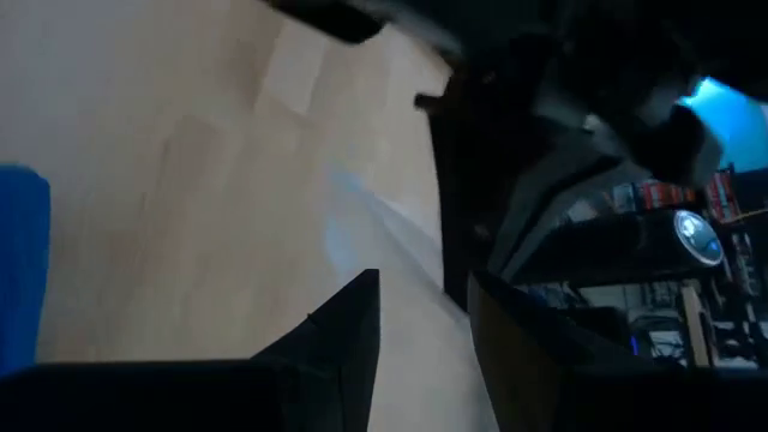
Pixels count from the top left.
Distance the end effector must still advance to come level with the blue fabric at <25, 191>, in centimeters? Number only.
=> 7.7
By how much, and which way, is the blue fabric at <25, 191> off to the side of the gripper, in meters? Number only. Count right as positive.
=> -0.179
